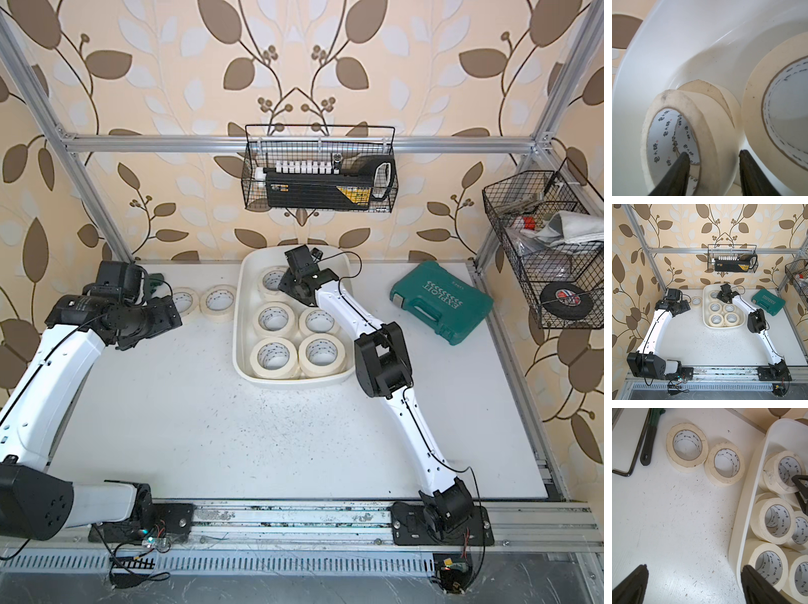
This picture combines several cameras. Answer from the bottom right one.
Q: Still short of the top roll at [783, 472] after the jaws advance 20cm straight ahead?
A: Yes.
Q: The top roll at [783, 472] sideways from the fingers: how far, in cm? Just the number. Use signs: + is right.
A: 28.2
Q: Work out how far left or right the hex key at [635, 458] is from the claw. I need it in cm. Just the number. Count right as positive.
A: -16.0
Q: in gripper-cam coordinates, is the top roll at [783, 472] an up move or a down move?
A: up
